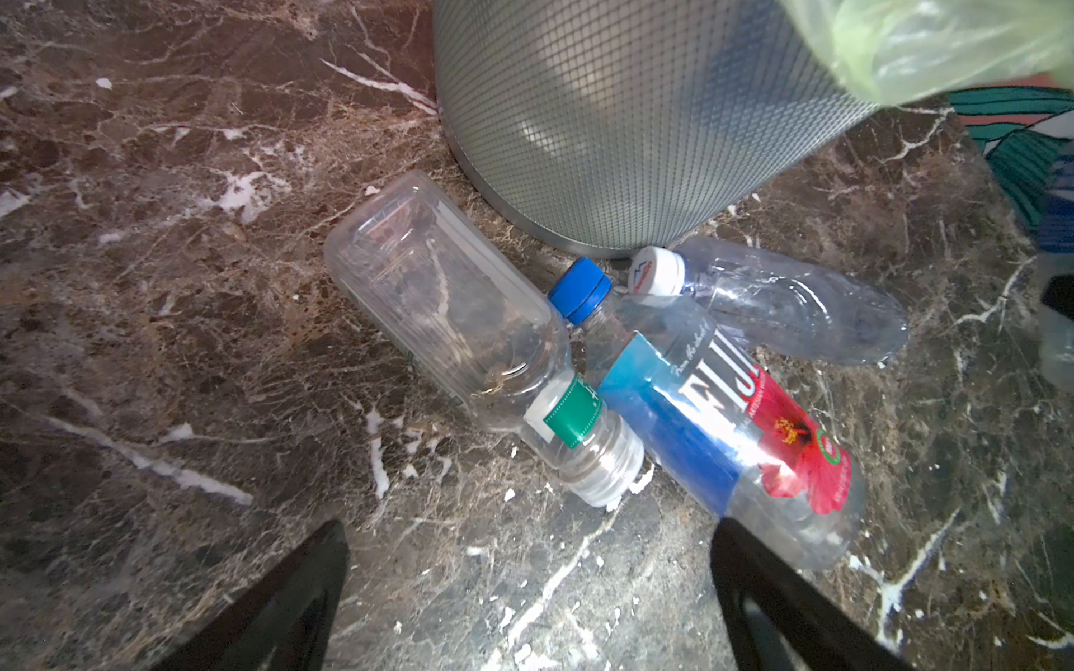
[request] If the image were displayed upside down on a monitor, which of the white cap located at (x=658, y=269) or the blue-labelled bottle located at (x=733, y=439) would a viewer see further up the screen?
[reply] the blue-labelled bottle
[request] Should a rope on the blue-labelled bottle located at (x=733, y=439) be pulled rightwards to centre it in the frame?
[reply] no
